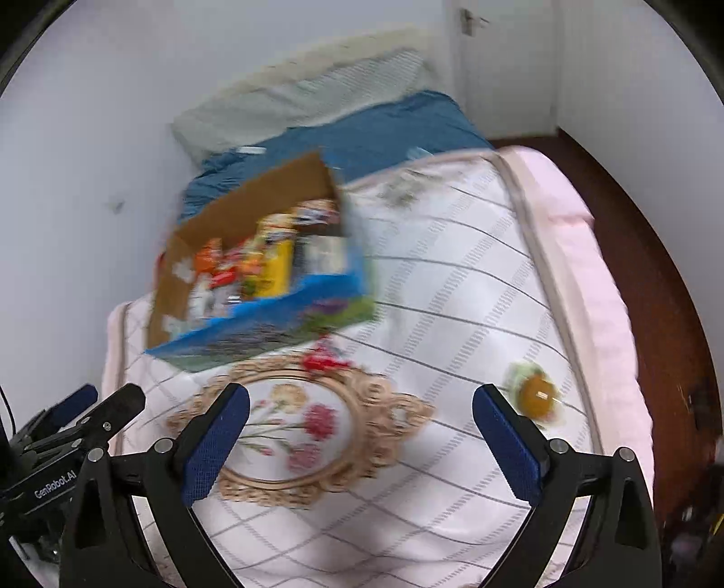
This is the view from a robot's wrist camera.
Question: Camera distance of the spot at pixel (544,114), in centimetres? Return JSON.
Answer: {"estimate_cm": 135.5}

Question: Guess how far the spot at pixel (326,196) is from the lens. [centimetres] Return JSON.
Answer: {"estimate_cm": 45.3}

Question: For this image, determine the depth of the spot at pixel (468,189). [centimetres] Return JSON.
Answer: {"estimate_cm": 32.2}

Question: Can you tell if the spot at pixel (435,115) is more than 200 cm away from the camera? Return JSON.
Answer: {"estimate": false}

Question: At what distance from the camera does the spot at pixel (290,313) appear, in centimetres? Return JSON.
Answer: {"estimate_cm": 29.7}

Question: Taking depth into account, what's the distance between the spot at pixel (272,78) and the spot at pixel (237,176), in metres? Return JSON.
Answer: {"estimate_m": 0.587}

